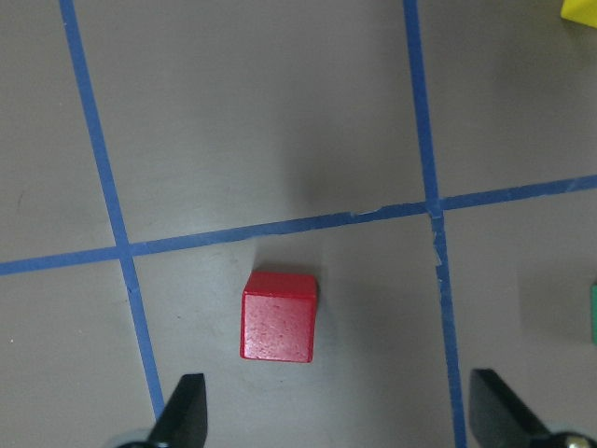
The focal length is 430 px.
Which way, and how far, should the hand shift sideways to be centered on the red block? Left: 0.028 m.
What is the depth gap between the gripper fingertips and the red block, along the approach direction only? 0.125 m.
